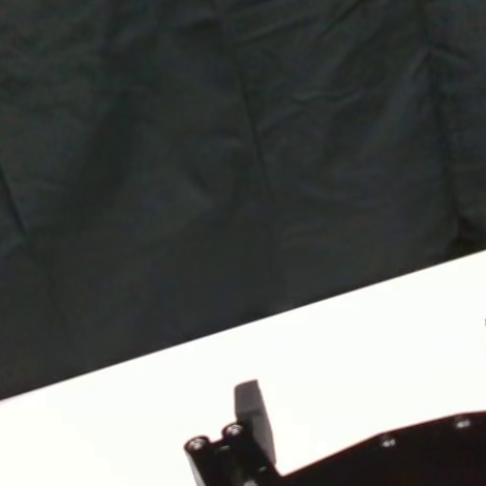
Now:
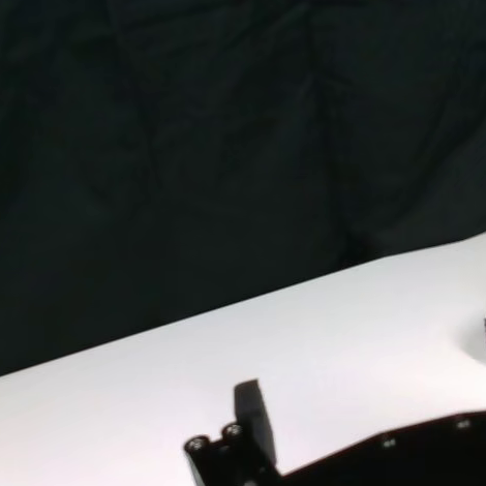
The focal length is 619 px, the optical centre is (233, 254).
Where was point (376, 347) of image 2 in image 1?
out of view
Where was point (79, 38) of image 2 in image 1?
[183, 23]
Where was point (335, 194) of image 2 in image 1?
[447, 177]
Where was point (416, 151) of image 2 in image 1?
out of view
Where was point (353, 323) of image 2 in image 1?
[477, 315]
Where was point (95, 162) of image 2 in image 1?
[199, 151]
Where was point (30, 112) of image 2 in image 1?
[135, 101]
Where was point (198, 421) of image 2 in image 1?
[317, 419]
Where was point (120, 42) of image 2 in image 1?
[224, 25]
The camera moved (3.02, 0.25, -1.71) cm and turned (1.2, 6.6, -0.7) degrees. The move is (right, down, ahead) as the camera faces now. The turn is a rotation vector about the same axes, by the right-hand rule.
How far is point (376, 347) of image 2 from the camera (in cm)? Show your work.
In image 1: out of view, so can't triangulate
Estimated depth ~ 44.8 cm
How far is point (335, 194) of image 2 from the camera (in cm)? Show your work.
In image 1: (447, 177)
Lens distortion: small
Without the rotation = (447, 177) rotated by (-1.2, -6.6, 0.7) degrees = (370, 195)
Parallax in x = 370 - 335 = 35 px
Pixels from centre = 370 - 233 = 137 px
Depth = (focal length * move right - pixels from centre * move ahead) / parallax = (619 * 3.02 - 137 * (-1.71)) / 35 = (1869.38 - (-234.27)) / 35 = 2103.65 / 35 = 60.1 cm
